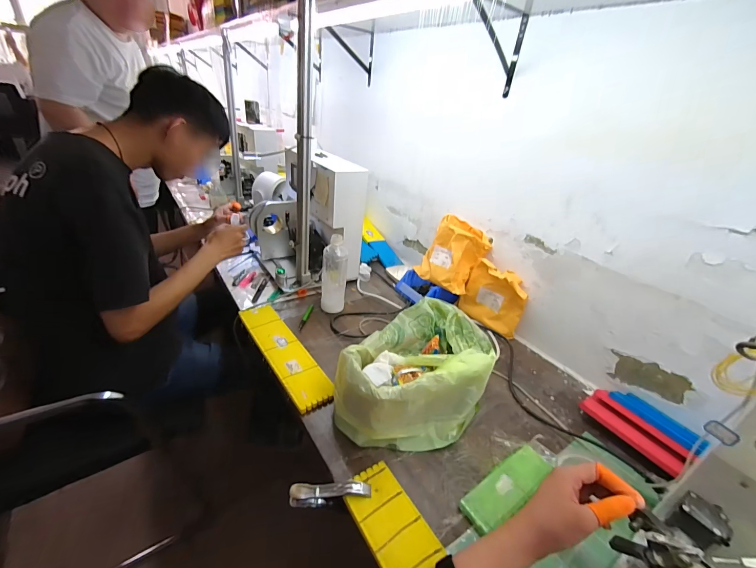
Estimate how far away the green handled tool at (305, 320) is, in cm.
85.7
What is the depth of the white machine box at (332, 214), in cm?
103.8
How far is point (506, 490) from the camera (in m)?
0.511
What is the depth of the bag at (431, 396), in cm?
63.4
